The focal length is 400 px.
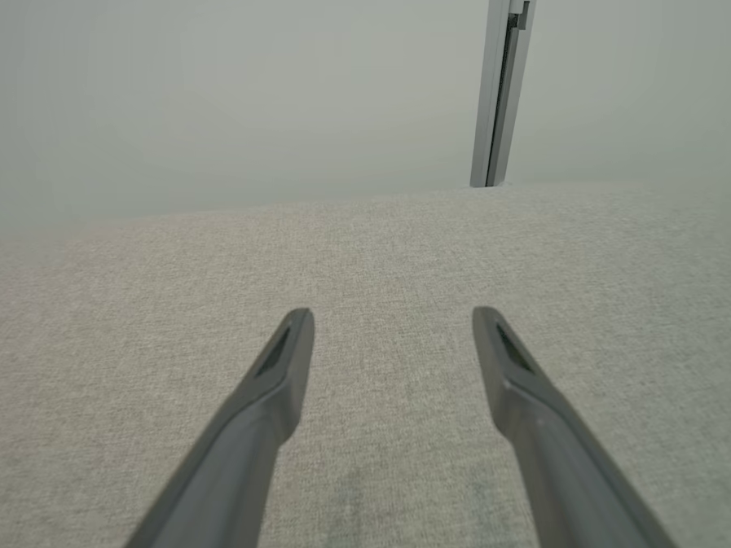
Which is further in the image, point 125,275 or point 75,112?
point 75,112

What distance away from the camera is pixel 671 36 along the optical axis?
52.4 cm

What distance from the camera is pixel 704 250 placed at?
0.824 ft

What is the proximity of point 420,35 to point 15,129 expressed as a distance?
0.528 meters

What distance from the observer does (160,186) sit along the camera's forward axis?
58.2 cm

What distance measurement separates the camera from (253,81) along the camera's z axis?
20.38 inches

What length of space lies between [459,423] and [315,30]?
1.627ft

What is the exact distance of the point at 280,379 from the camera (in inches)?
3.13

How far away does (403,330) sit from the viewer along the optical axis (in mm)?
212

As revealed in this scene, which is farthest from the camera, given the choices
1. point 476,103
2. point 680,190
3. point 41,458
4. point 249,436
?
point 476,103

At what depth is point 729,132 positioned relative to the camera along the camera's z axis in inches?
24.25

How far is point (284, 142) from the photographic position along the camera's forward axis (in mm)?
566

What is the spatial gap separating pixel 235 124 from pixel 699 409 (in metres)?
0.562

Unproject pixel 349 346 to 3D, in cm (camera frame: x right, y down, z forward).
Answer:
(-0.8, 3.7, 20.7)

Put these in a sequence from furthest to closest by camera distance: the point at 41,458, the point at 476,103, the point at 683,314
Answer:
1. the point at 476,103
2. the point at 683,314
3. the point at 41,458

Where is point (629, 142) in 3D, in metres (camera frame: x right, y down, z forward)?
(0.434, -0.218, 0.621)

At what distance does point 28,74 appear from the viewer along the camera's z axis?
488mm

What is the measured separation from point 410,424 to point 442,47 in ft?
1.666

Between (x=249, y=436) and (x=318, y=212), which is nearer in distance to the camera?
(x=249, y=436)

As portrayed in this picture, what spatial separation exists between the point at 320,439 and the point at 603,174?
687 millimetres

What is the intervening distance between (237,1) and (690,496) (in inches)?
22.92

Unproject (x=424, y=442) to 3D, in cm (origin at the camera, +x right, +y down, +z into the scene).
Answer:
(2.3, 6.8, 16.3)
